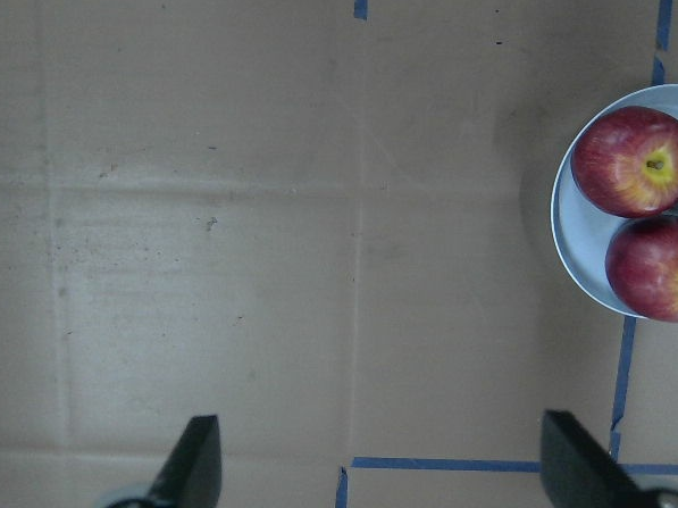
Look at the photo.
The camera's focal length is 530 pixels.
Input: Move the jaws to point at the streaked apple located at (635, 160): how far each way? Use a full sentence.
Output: Depth aside, aligning with the streaked apple located at (635, 160) needs a move of 18.6 cm to the right and 8.8 cm up.
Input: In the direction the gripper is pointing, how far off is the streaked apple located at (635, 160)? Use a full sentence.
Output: For the fingertips to be even with the streaked apple located at (635, 160), the arm must advance 20.6 cm.
